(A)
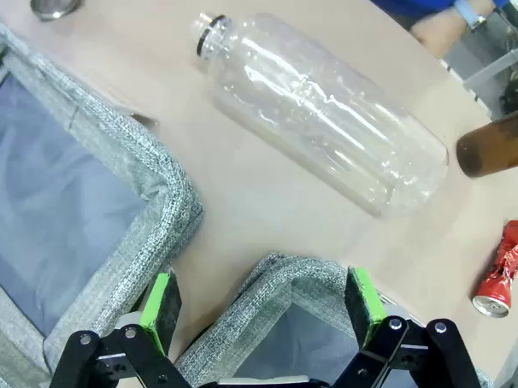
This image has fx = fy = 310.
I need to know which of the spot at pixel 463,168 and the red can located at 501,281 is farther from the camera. the spot at pixel 463,168
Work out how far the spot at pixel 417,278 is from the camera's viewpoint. around 27.7 centimetres
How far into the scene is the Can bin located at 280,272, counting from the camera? around 17.4 centimetres
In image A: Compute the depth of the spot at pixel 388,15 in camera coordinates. around 32.4 centimetres
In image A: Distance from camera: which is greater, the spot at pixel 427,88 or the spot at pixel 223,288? the spot at pixel 427,88
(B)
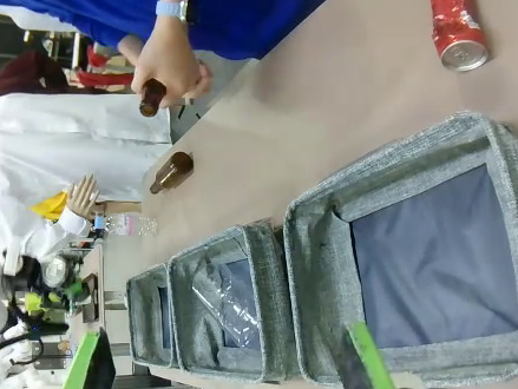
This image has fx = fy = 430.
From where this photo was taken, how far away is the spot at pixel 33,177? around 114.4 centimetres
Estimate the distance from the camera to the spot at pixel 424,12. around 45.5 centimetres
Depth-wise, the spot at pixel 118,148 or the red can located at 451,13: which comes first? the red can located at 451,13
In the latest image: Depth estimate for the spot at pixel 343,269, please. around 52.3 centimetres
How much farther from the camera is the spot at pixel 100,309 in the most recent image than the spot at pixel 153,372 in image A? 208.1 centimetres
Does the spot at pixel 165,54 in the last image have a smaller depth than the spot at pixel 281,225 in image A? no
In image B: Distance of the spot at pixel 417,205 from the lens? around 44.4 centimetres
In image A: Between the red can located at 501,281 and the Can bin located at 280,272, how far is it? around 27.5 centimetres
